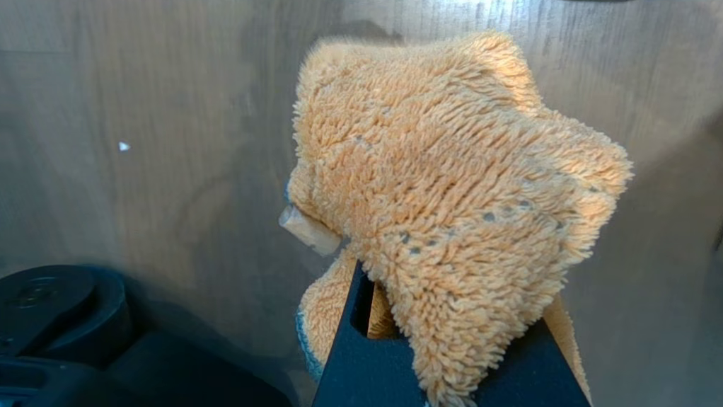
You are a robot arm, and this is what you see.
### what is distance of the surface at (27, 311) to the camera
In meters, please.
0.419 meters

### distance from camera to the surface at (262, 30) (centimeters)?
38.6 centimeters

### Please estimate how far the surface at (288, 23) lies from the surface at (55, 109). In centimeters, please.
23.8 centimeters

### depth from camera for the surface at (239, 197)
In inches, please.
17.9 inches

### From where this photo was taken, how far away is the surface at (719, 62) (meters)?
0.350 meters

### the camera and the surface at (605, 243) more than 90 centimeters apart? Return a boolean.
false

